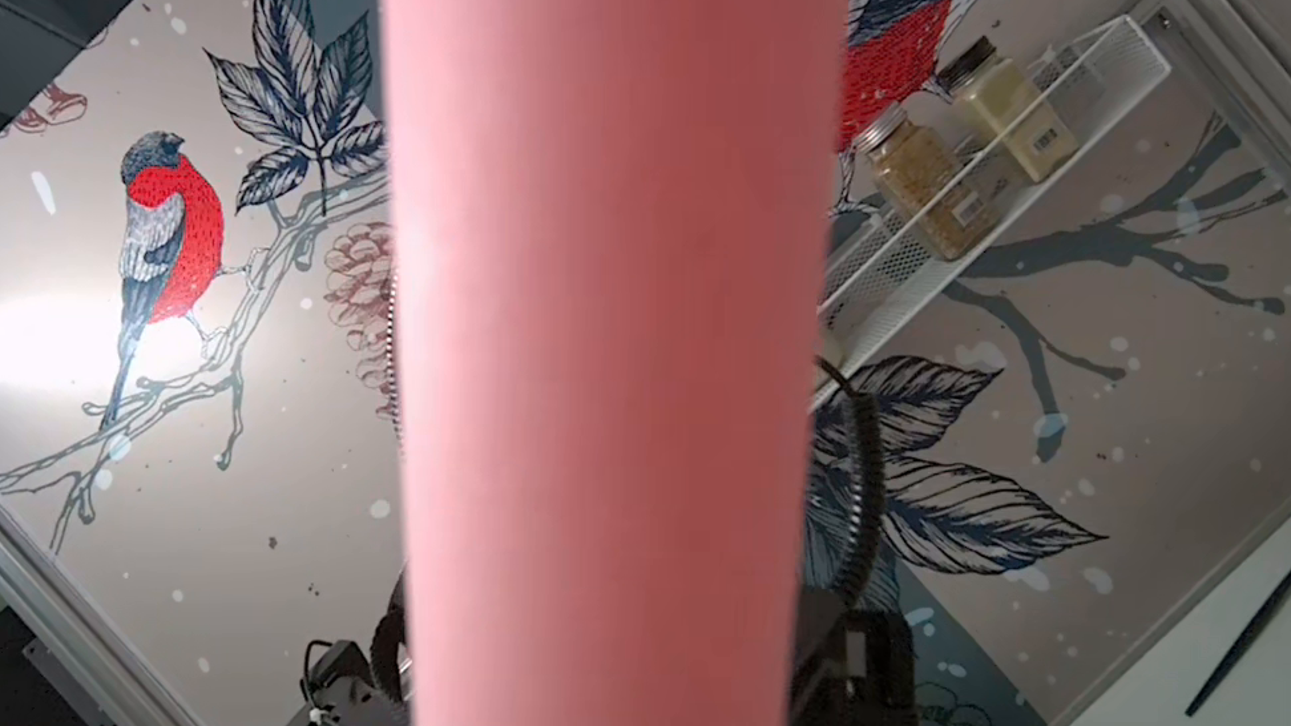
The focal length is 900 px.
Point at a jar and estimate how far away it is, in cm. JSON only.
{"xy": [928, 185], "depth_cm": 67.1}
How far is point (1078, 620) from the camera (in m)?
0.784
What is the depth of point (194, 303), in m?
0.790
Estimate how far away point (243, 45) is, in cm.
78.2
